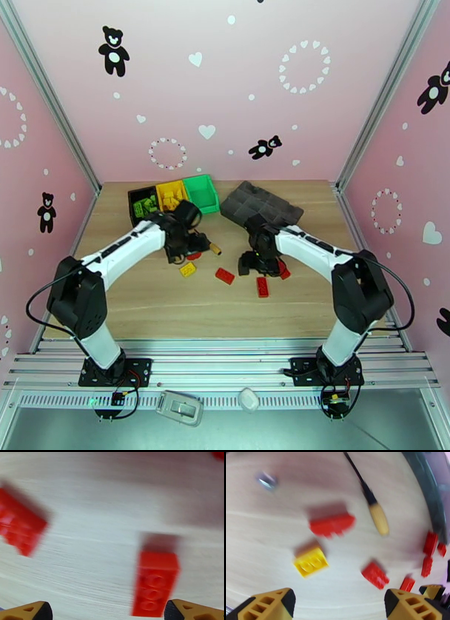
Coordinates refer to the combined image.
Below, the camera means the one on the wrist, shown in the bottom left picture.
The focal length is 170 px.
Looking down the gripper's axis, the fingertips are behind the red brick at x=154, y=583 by 32 millimetres.
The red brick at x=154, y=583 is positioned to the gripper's right.
